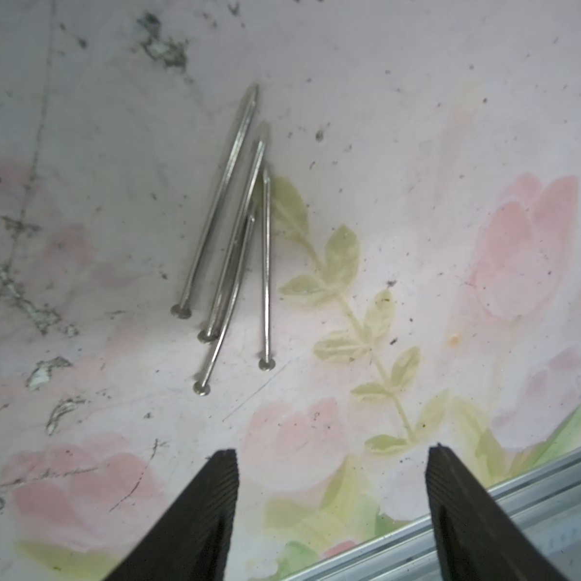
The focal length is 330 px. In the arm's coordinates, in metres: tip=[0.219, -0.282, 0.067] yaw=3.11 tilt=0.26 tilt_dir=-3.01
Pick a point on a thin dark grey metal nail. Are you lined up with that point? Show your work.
Thin dark grey metal nail: pixel (207, 335)
Going straight down, the gripper lands at: (301, 355)
Offset right in the picture ~ -0.036 m
Offset up in the picture ~ 0.017 m
Picture right, in the arm's axes = (cos(yaw), sin(yaw)) = (cos(3.11), sin(3.11)) = (-1.000, 0.032)
Picture up, in the arm's axes = (-sin(yaw), cos(yaw)) = (-0.032, -1.000)
Move = offset right * picture right + offset up * picture up = -0.036 * (-1.000, 0.032) + 0.017 * (-0.032, -1.000) = (0.035, -0.018) m
Goal = tip + move = (0.219, -0.282) + (0.035, -0.018) = (0.254, -0.300) m
Distance to move = sqrt(0.035**2 + (-0.018)**2) = 0.039 m
Lined up (within 0.02 m)? 0.039 >= 0.02, so no
